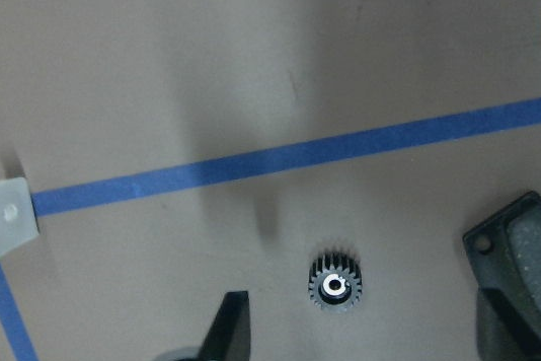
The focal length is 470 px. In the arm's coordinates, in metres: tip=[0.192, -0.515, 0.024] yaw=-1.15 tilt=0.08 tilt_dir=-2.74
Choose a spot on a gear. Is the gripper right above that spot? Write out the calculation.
Gear: at (334, 275)
Where the gripper would land: (356, 271)
Error right in the image ≈ -0.009 m
Error up in the image ≈ -0.003 m
Image right, in the arm's axes = (cos(yaw), sin(yaw)) = (cos(-1.15), sin(-1.15)) = (0.408, -0.913)
Image up, in the arm's axes = (-sin(yaw), cos(yaw)) = (0.913, 0.408)
Move = error right * image right + error up * image up = -0.009 * (0.408, -0.913) + (-0.003) * (0.913, 0.408) = (-0.006, 0.007) m
Target = tip + move = (0.192, -0.515) + (-0.006, 0.007) = (0.186, -0.508) m
Length of the move = sqrt((-0.006)^2 + 0.007^2) = 0.009 m
Lined up (within 0.02 m)? 0.009 < 0.02, so yes
